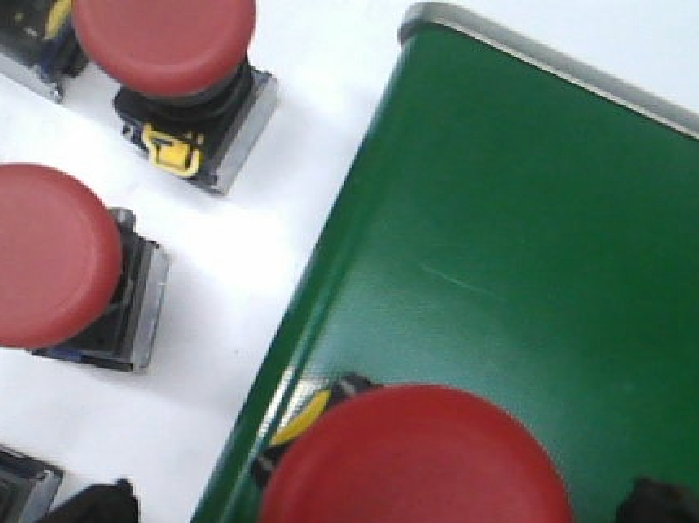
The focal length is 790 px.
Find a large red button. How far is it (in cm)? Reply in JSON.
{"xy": [161, 47], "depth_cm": 16.7}
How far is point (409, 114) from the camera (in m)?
0.178
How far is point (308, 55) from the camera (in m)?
0.247
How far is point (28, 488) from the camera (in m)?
0.202
